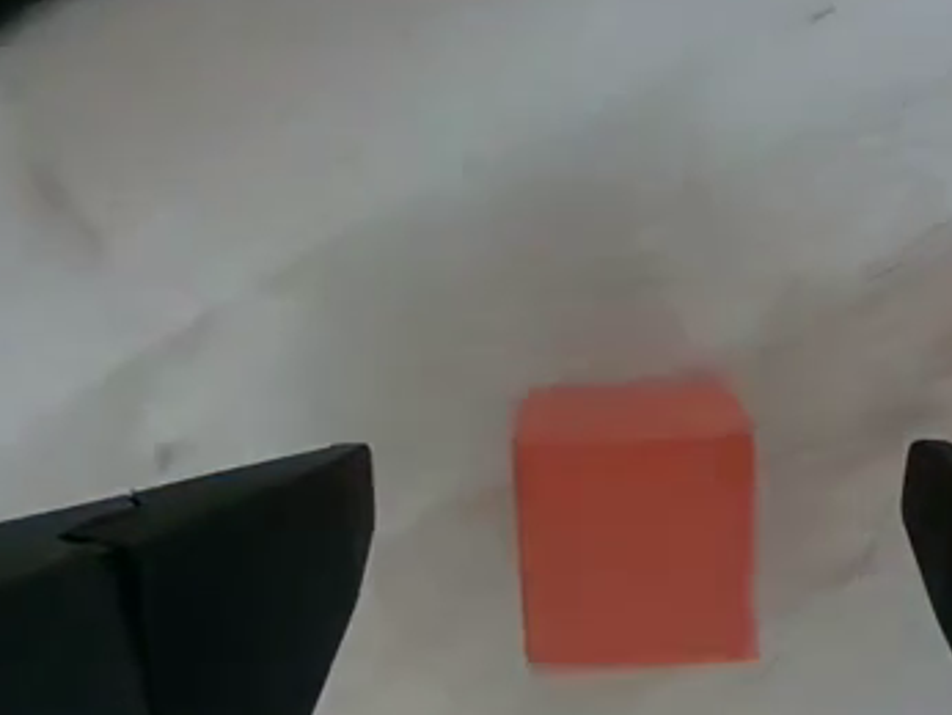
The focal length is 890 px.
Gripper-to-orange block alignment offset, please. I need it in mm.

1 to the left, then 4 up

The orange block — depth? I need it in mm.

109

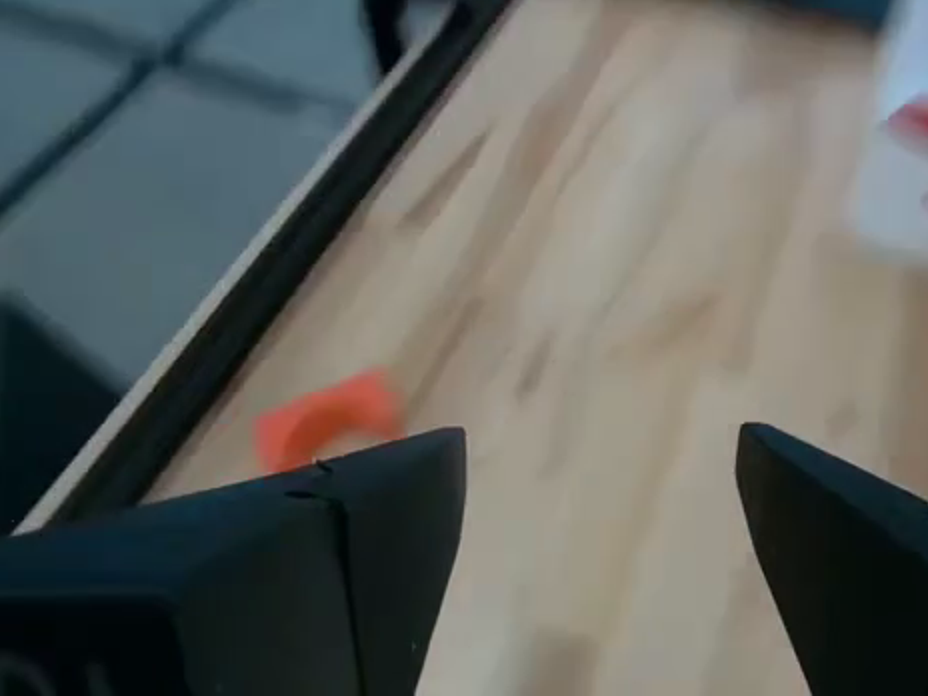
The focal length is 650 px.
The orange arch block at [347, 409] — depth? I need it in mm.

314

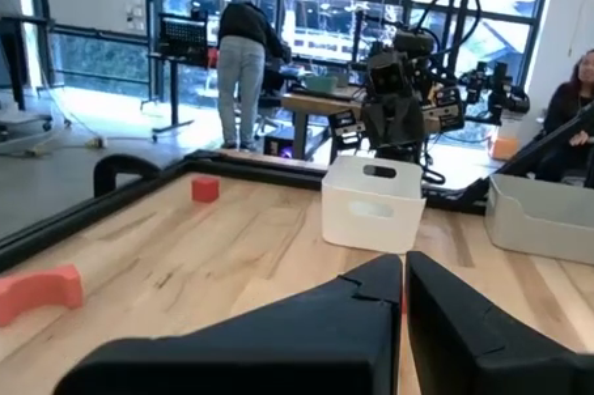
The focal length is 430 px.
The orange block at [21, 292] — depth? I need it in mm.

356

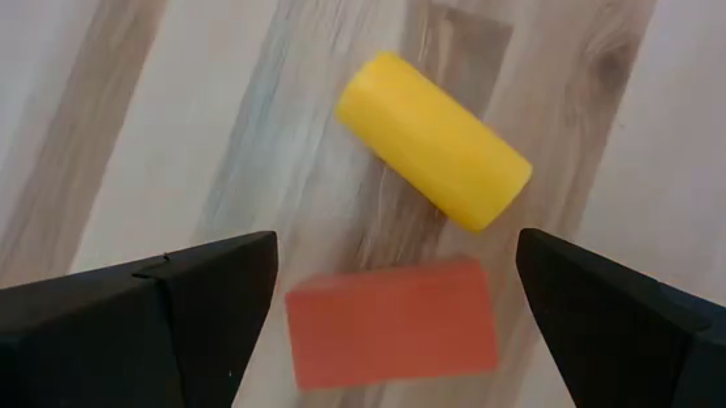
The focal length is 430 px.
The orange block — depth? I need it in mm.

133

